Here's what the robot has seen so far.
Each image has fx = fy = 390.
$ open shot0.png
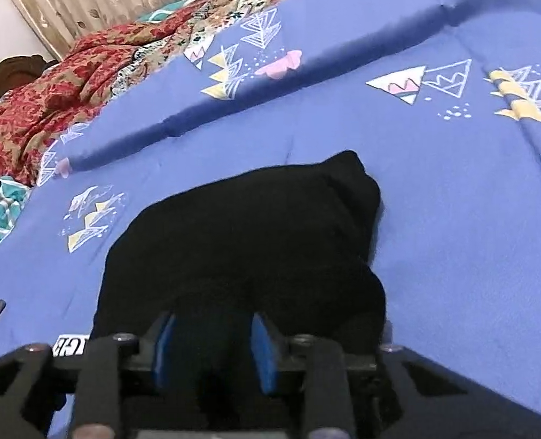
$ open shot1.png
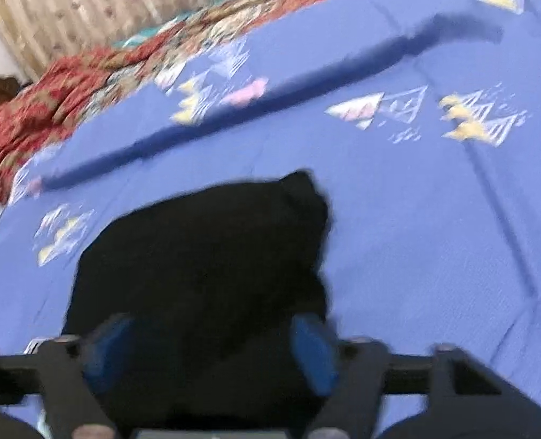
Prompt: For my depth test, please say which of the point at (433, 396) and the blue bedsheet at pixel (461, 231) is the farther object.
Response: the blue bedsheet at pixel (461, 231)

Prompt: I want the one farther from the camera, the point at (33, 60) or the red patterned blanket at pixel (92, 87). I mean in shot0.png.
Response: the point at (33, 60)

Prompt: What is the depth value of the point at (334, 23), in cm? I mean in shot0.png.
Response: 58 centimeters

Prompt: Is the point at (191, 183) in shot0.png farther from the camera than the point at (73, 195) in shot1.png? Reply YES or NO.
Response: NO

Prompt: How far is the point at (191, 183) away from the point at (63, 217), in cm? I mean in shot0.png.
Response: 30 centimeters

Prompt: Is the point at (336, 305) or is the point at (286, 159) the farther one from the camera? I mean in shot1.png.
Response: the point at (286, 159)

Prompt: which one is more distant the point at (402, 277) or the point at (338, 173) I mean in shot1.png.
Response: the point at (338, 173)

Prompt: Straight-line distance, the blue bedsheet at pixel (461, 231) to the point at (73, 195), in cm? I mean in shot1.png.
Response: 72 centimeters

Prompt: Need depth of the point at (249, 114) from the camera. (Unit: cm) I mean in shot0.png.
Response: 61 centimeters

